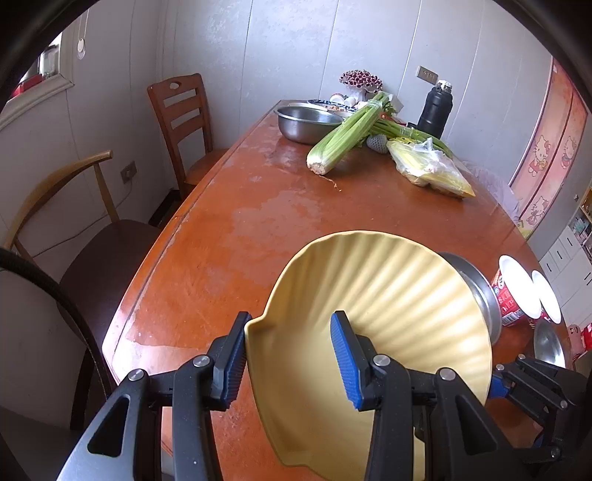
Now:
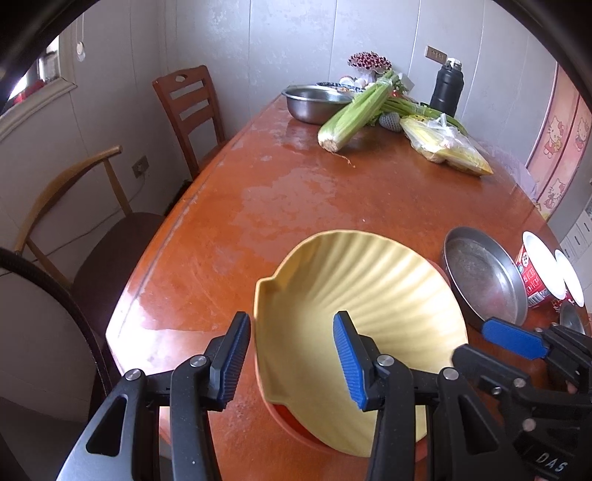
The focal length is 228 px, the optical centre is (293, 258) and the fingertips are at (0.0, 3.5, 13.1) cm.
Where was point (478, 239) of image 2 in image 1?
[456, 263]
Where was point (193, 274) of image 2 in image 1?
[186, 294]
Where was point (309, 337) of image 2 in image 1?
[306, 361]
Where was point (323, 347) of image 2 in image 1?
[321, 370]
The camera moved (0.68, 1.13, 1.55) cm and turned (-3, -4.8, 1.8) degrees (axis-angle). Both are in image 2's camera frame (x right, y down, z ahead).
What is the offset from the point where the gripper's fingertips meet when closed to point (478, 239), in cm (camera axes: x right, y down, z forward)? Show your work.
Same point in image 1: (456, 263)
Lens distortion: too large to triangulate
Depth ≈ 21.6 cm
Right of the camera ≈ 23.4 cm
Down from the camera ≈ -2.4 cm
From the fingertips = (right, down, depth) - fingertips = (23.4, -2.4, 21.6) - (0.0, 3.5, 13.1) = (23.4, -5.9, 8.5) cm
If I closed now, would that point be between the fingertips? no
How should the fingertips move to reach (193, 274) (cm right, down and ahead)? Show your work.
Same point in image 1: (186, 294)
Lens distortion: too large to triangulate
Depth ≈ 18.6 cm
Right of the camera ≈ -8.8 cm
Down from the camera ≈ 1.4 cm
From the fingertips = (right, down, depth) - fingertips = (-8.8, 1.4, 18.6) - (0.0, 3.5, 13.1) = (-8.8, -2.1, 5.5) cm
If I closed now, would that point be between the fingertips? no
